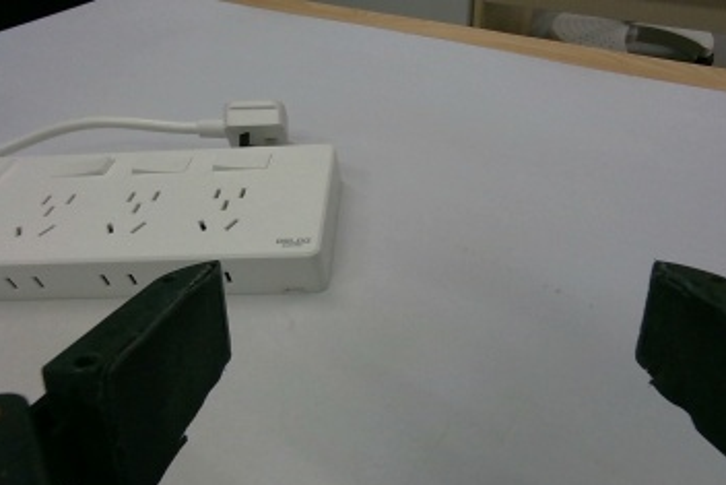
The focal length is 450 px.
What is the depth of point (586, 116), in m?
0.30
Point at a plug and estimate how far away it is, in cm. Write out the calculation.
Location: (256, 120)
Endpoints: (225, 123), (285, 123)
Apparent size = 285 - 225 = 60 px
Physical size ≈ 3.4 cm
Depth = focal length · physical size / apparent size = 450 · 3.4 / 60 = 25.5 cm
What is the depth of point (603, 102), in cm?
31.5
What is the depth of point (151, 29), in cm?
46.7
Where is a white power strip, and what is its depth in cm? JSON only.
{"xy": [81, 223], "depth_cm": 20.8}
